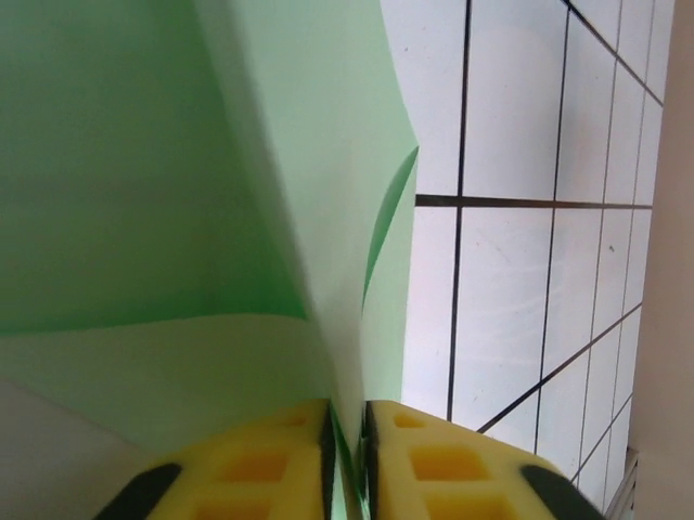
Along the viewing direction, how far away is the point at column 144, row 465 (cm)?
8.1 cm.

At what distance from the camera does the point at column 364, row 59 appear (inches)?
4.4 in.

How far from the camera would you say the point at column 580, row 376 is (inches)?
11.8 in.

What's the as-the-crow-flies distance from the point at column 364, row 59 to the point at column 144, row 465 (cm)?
10.7 cm.

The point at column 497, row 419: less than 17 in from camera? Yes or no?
Yes.

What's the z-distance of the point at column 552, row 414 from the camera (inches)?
10.4 in.

